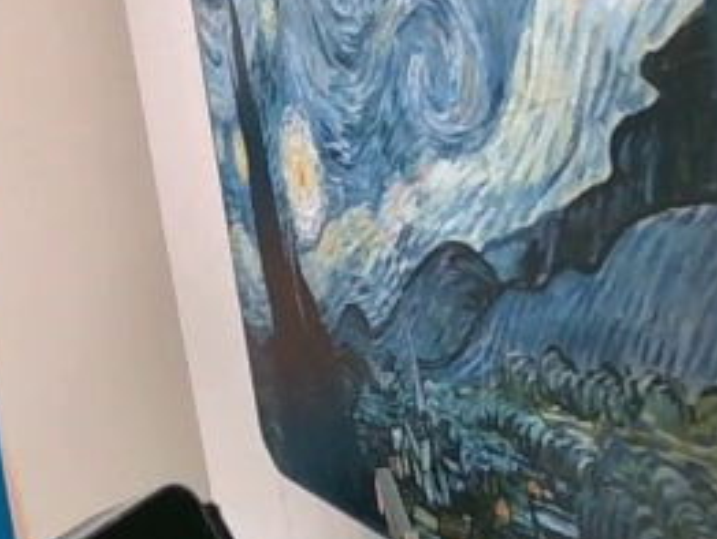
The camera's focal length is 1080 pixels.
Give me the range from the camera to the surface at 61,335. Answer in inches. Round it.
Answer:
It's about 32 in away.
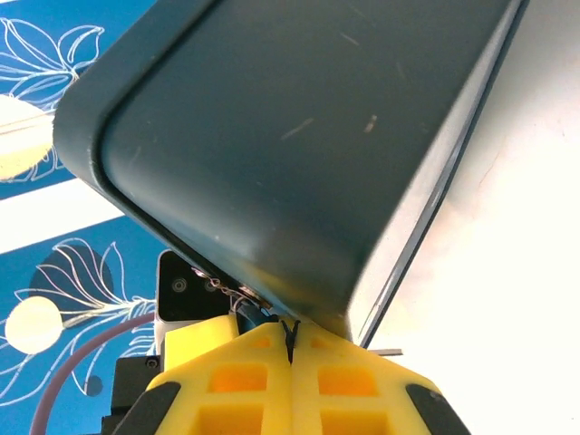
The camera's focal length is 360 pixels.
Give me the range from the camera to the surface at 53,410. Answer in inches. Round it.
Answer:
It's about 25 in away.
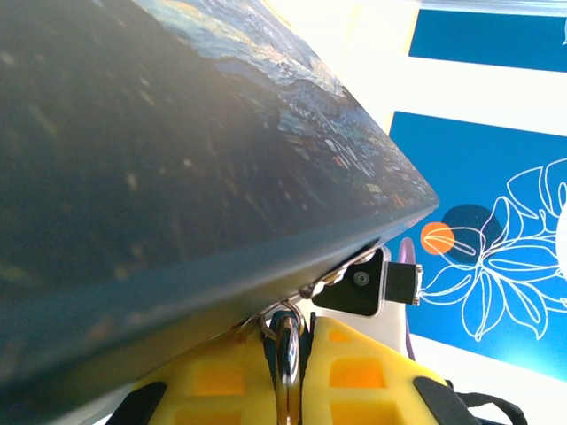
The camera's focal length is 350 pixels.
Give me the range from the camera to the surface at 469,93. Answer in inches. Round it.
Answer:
It's about 26 in away.
